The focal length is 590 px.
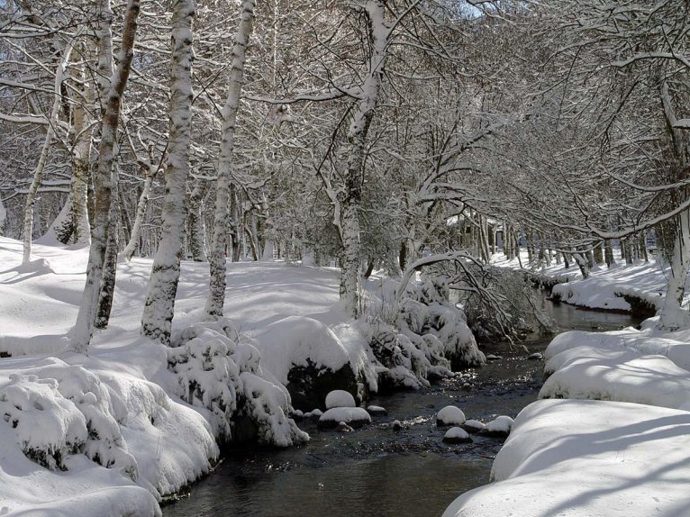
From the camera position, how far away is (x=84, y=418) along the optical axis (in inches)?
209

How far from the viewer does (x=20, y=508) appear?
384 cm

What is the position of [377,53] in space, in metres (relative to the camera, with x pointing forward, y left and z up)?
(12.85, -0.72, 4.47)

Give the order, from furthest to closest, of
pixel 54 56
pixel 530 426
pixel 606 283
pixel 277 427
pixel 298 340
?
pixel 606 283 → pixel 54 56 → pixel 298 340 → pixel 277 427 → pixel 530 426

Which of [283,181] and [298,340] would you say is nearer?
[298,340]

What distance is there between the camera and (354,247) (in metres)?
13.2

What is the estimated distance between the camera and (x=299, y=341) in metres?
10.2

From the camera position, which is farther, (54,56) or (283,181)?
(283,181)

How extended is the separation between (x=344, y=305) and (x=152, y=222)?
33702mm

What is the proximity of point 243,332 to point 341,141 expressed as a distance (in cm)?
821

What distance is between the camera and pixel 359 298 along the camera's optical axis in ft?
44.0

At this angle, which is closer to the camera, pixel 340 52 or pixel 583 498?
pixel 583 498

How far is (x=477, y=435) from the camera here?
8.84 meters

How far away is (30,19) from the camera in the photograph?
37.4 feet

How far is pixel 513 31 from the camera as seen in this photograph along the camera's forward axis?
12789 millimetres

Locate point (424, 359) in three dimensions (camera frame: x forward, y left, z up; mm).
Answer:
(13461, -1822, -2318)

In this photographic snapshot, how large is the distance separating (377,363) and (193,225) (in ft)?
49.1

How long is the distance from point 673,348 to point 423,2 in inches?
356

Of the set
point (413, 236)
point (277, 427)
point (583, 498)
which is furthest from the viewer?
point (413, 236)

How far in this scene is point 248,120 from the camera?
611 inches

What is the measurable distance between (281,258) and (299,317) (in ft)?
93.2

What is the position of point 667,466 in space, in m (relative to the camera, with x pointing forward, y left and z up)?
(3.88, -2.13, -1.37)

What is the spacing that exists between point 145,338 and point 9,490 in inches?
165
